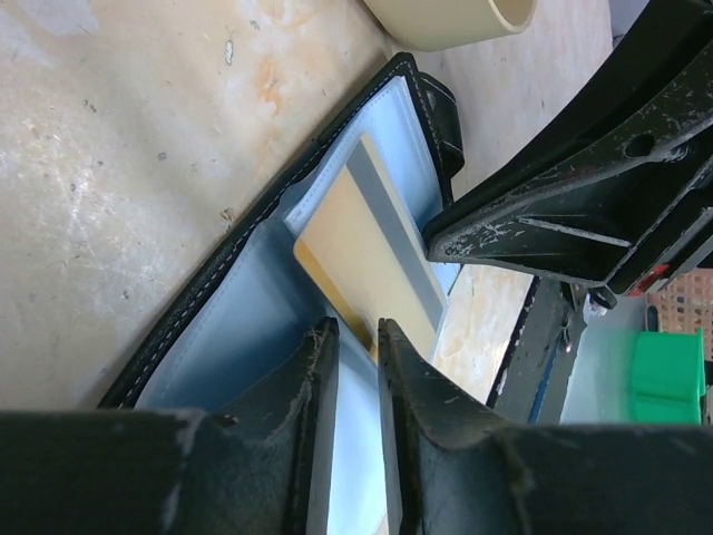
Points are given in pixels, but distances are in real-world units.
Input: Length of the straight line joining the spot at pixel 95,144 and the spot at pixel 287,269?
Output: roughly 0.059 m
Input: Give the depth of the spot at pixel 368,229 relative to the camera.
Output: 0.155 m from the camera.
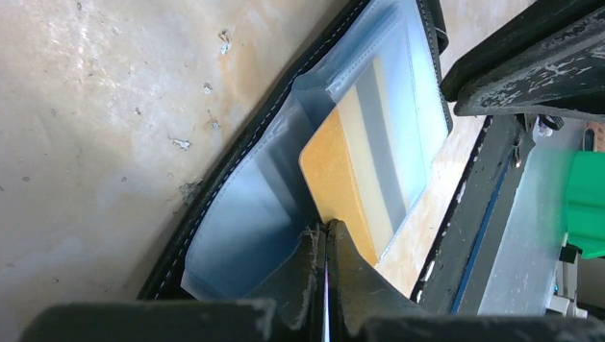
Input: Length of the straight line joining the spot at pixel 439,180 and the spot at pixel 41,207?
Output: roughly 0.214 m
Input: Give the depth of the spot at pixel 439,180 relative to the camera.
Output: 0.252 m from the camera.
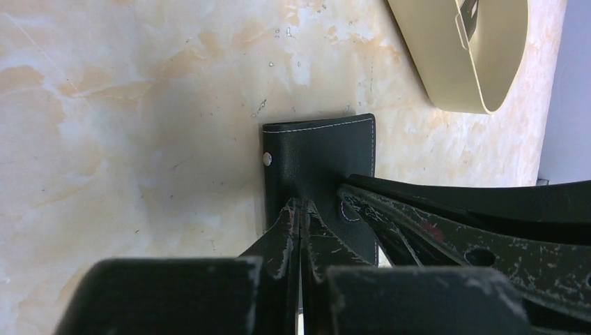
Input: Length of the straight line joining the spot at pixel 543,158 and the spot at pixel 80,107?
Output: roughly 0.763 m
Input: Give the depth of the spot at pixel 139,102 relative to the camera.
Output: 0.110 m from the camera.
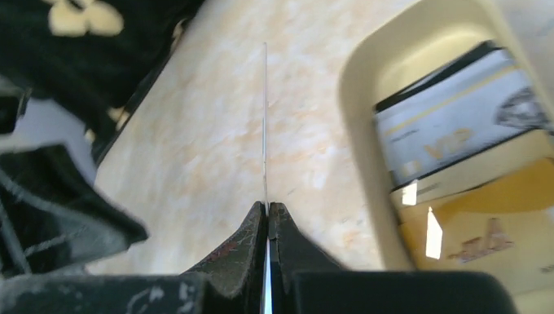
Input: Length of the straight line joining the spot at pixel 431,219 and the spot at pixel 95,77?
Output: roughly 0.504 m
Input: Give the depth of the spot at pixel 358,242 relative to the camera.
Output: 0.251 m from the camera.
